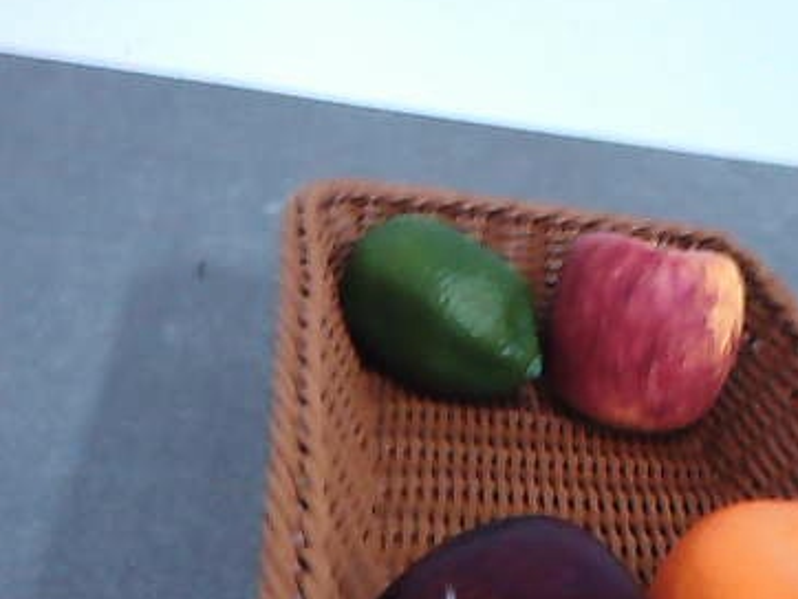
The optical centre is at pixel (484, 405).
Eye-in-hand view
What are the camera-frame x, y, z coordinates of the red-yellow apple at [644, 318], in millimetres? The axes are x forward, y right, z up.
(341, 55, 30)

